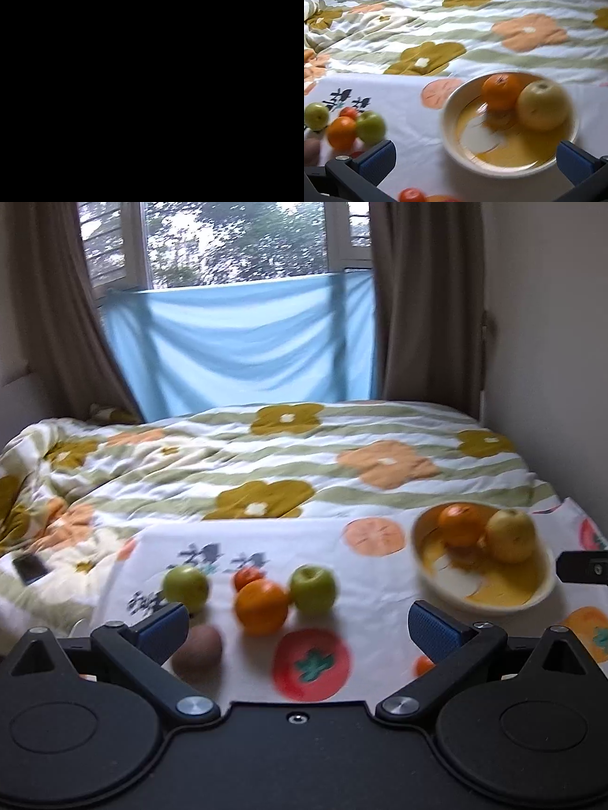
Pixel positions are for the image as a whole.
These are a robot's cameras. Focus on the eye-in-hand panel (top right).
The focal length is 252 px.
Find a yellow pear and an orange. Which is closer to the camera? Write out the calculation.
Yellow pear: pixel (543, 105), depth ≈ 31.9 cm
Orange: pixel (501, 87), depth ≈ 36.7 cm
Compare the depths: 31.9 < 36.7
Closer to the camera: yellow pear
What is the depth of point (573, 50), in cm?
79.8
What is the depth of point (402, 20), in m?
1.147
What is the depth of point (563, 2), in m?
1.064
